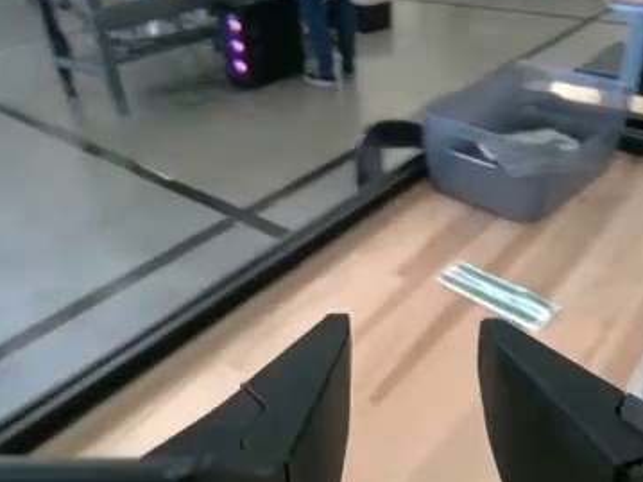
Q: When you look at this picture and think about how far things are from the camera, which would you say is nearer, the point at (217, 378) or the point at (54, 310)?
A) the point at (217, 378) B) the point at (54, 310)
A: A
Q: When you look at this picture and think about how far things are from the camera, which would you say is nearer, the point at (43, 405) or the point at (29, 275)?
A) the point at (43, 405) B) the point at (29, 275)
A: A
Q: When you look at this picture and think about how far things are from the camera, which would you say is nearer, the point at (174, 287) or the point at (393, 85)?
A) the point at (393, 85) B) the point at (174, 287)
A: B
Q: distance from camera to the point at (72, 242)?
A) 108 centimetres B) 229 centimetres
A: B
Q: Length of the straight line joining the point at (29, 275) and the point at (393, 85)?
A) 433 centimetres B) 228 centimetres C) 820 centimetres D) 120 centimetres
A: B
